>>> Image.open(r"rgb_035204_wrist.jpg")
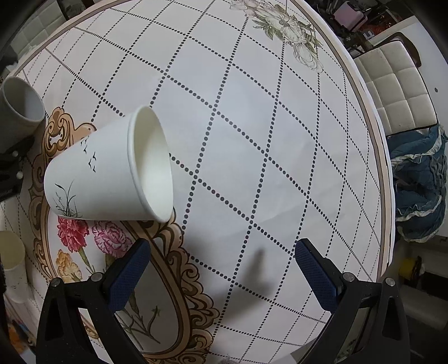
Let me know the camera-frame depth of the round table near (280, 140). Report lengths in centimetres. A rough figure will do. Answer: 15
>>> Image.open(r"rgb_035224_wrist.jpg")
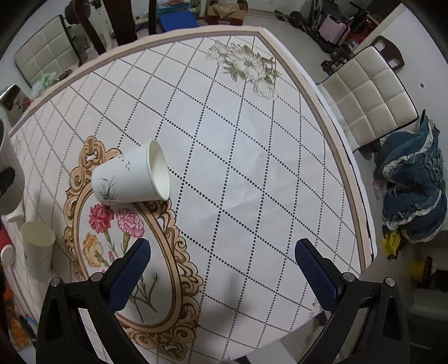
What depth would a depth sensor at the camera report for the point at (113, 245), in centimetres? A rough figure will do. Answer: 20
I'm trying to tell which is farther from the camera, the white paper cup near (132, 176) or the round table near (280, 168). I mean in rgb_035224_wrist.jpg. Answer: round table
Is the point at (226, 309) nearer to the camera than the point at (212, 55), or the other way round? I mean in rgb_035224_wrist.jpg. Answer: point at (226, 309)
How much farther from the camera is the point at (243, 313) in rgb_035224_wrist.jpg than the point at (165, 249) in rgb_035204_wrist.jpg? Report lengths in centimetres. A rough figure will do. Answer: 8
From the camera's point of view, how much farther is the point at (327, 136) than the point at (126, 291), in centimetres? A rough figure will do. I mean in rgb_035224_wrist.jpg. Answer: 21
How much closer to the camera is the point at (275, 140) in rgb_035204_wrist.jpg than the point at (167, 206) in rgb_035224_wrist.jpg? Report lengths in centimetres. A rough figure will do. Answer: 7
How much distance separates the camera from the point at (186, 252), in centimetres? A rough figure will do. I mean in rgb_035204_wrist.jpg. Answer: 14
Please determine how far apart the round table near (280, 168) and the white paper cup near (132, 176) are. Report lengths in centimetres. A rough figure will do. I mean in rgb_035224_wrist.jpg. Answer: 20
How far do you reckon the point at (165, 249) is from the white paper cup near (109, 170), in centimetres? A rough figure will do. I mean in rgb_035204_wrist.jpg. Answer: 9
